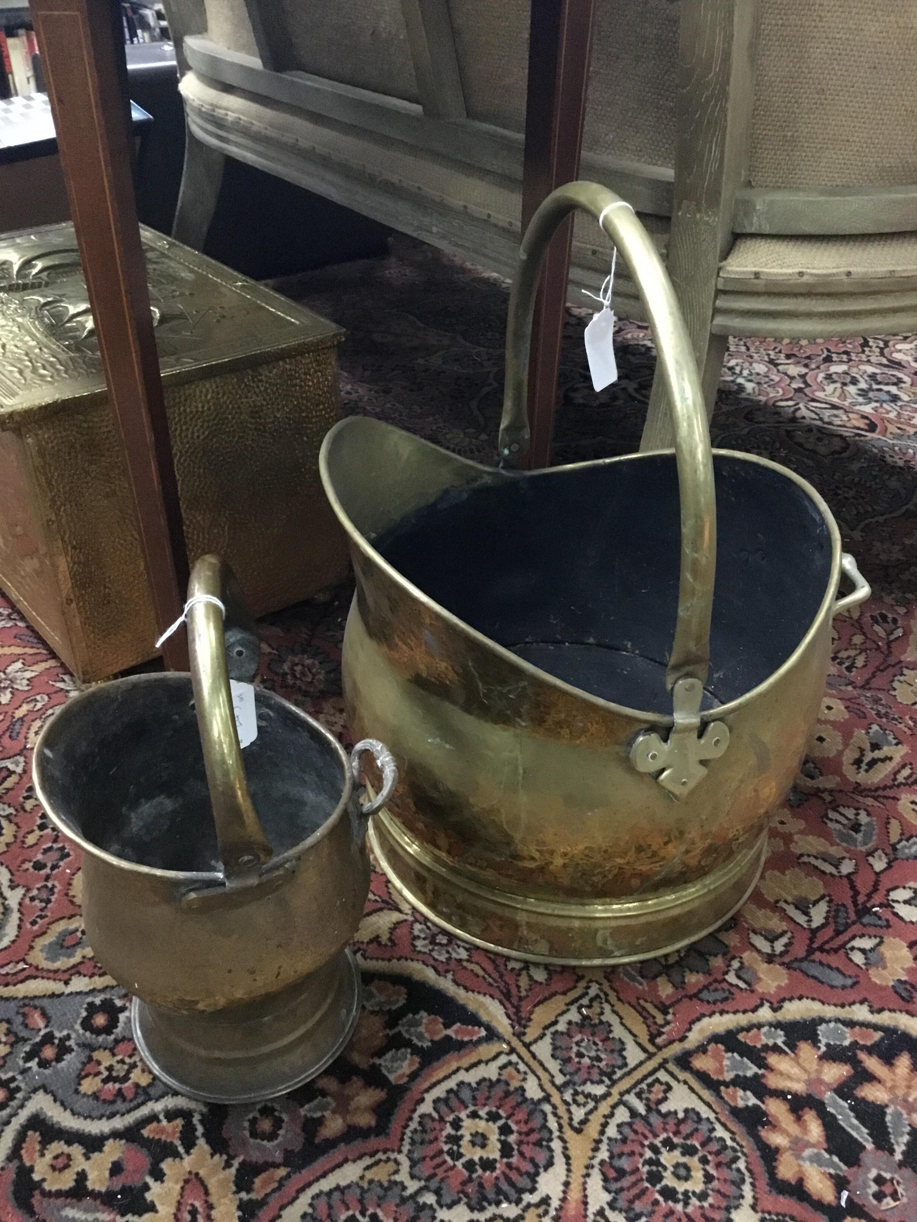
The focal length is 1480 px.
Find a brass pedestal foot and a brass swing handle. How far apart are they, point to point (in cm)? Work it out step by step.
Brass pedestal foot: at (253, 1037), depth ≈ 98.2 cm
Brass swing handle: at (676, 388), depth ≈ 85.6 cm
Offset in the image plane ≈ 48.8 cm
Depth offset = 98.2 - 85.6 = 12.6 cm
Total distance = sqrt(offset in the image plane^2 + depth offset^2) = sqrt(48.8^2 + 12.6^2) = 50.4 cm
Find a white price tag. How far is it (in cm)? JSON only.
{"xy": [602, 348], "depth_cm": 97.7}
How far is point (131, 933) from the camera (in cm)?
90.4
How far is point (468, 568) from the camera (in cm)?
124.8
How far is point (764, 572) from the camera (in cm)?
119.1
